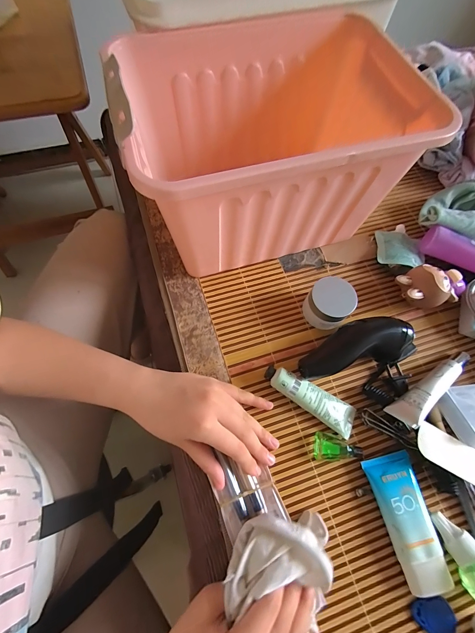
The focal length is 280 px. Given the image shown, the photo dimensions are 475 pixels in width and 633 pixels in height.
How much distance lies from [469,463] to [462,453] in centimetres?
1.1

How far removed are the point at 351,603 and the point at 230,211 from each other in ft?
1.274

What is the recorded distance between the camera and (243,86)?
336 millimetres

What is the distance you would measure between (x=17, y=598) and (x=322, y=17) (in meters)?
0.610

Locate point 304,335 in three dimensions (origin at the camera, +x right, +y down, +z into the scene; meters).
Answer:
(0.084, 0.024, 0.348)

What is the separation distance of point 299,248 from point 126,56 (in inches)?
10.93

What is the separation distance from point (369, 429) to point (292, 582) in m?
0.164

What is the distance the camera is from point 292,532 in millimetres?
248

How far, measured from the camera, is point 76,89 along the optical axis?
16.98 inches

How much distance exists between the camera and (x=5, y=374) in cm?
29.7

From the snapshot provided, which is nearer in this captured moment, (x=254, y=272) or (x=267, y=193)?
(x=267, y=193)

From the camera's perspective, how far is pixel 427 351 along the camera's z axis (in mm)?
346

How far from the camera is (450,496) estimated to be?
0.963 feet

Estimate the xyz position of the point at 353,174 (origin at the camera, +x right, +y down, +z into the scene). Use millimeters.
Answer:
(111, -136, 265)

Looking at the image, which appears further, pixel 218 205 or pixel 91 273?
pixel 91 273

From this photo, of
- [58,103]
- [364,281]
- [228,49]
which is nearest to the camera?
[228,49]

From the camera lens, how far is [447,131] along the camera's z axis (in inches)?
9.37

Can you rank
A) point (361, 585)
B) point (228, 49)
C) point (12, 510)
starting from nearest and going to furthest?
point (12, 510) → point (361, 585) → point (228, 49)

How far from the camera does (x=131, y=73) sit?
29.4 cm

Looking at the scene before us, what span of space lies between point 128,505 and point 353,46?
30.50 inches

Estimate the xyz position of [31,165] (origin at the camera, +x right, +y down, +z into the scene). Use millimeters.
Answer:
(-714, -524, 957)

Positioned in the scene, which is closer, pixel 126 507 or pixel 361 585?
pixel 361 585

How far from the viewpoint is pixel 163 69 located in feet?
0.964
